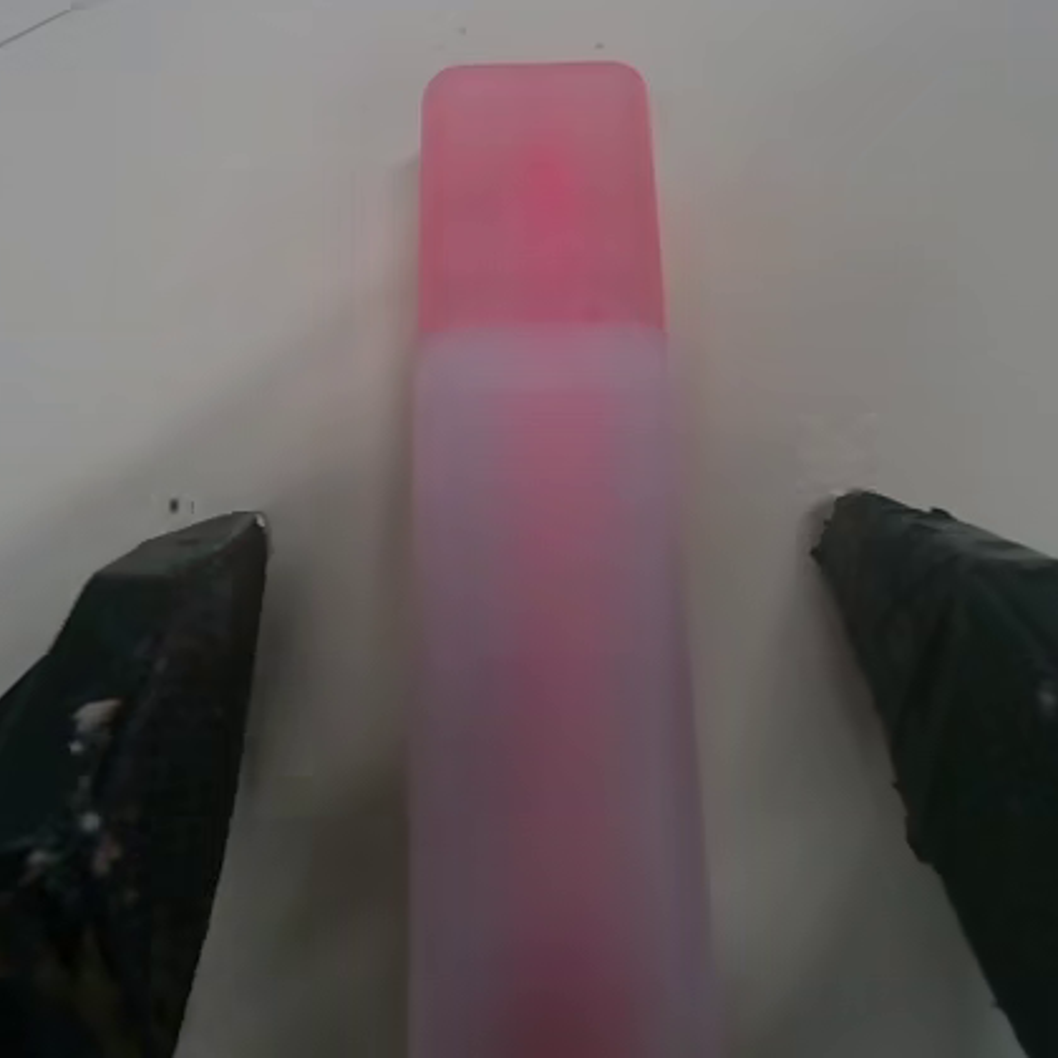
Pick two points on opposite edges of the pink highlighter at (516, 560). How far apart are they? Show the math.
Actual span ≈ 2.4 cm
Edges: (414, 560), (678, 560)
Span in pixels = 678 - 414 = 264 px
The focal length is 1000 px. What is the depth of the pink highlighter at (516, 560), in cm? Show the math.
Distance = focal length · actual span / span in pixels = 1000 · 2.4 / 264 = 9.1 cm
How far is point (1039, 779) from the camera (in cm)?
6.6
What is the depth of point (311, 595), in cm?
10.4
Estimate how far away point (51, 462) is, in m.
0.113
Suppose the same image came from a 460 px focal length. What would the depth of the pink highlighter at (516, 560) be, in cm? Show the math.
Distance = focal length · actual span / span in pixels = 460 · 2.4 / 264 = 4.2 cm
